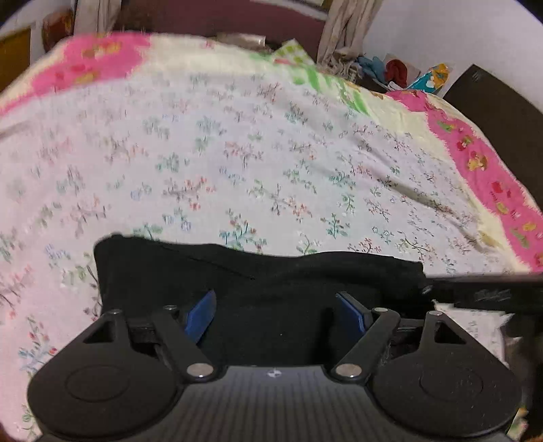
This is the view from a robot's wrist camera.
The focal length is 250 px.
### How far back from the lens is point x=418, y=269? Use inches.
8.0 inches

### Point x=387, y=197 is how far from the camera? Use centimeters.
40.3 centimeters

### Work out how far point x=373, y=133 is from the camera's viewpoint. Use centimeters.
50.7 centimeters

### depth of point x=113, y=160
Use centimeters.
24.9 centimeters

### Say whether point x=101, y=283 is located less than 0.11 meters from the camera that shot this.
No

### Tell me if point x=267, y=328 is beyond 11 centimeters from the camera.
Yes

